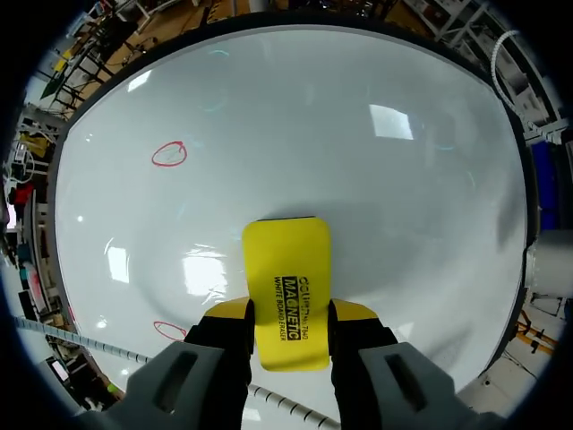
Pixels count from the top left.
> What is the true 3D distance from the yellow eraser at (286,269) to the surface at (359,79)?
I'd say 164 mm.
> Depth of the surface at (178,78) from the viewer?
Close to 130 mm.
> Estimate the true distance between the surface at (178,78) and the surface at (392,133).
Approximately 214 mm.
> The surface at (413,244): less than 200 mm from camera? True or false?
true
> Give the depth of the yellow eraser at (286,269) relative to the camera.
Around 94 mm.
